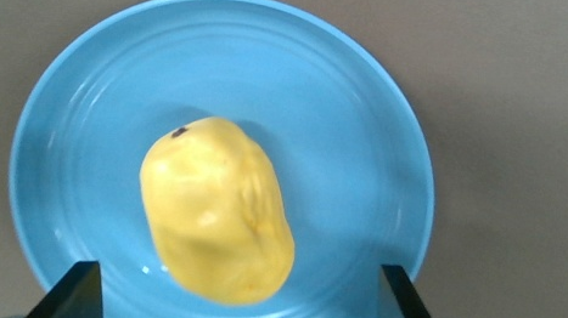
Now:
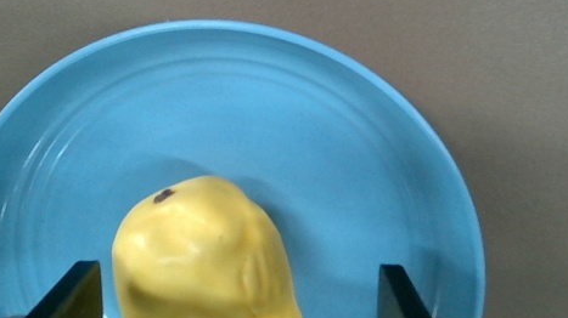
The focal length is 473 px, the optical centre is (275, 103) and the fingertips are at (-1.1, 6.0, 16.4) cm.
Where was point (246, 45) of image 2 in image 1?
[245, 12]
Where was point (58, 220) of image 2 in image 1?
[93, 156]
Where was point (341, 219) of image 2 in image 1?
[322, 155]
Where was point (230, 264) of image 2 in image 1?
[233, 183]
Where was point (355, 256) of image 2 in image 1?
[334, 187]
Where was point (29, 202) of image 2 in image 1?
[69, 141]
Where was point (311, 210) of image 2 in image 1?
[298, 147]
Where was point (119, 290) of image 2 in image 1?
[147, 203]
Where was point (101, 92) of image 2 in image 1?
[125, 52]
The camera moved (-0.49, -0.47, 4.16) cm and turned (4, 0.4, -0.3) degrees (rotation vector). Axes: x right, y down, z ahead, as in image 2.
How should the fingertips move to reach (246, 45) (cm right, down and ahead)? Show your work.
In image 1: (245, 12)
Lens distortion: small
Without the rotation = (245, 12) rotated by (-4, -0.4, 0.3) degrees = (242, 46)
Shift in x = 242 - 246 = -4 px, too small to triangulate
Depth by eye ≈ 16.9 cm
Right of the camera = (x - centre x) * depth / focal length = (246 - 275) * 16.9 / 473 = -1.0 cm
Down from the camera = (y - centre y) * depth / focal length = (45 - 103) * 16.9 / 473 = -2.1 cm
Offset = (right, down, depth) - fingertips = (-1.0, -2.1, 16.9) - (-1.1, 6.0, 16.4) = (0.1, -8.1, 0.5) cm
Between the fingers? no
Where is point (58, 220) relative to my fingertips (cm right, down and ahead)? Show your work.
In image 1: (93, 156)
Lens distortion: small
Without the rotation = (93, 156) rotated by (-4, -0.4, 0.3) degrees = (87, 189)
Shift in y = 189 - 220 = -31 px
Pixels from centre = 189 - 103 = 86 px
Depth = (focal length * move down - pixels from centre * move ahead) / shift = (473 * (-0.47) - 86 * 4.16) / (-31) = (-222.31 - 357.76) / (-31) = -580.07 / (-31) = 18.7 cm
Right of the camera = (x - centre x) * depth / focal length = (58 - 275) * 18.7 / 473 = -8.6 cm
Down from the camera = (y - centre y) * depth / focal length = (220 - 103) * 18.7 / 473 = 4.6 cm
Offset = (right, down, depth) - fingertips = (-8.6, 4.6, 18.7) - (-1.1, 6.0, 16.4) = (-7.5, -1.4, 2.3) cm
Between the fingers? no
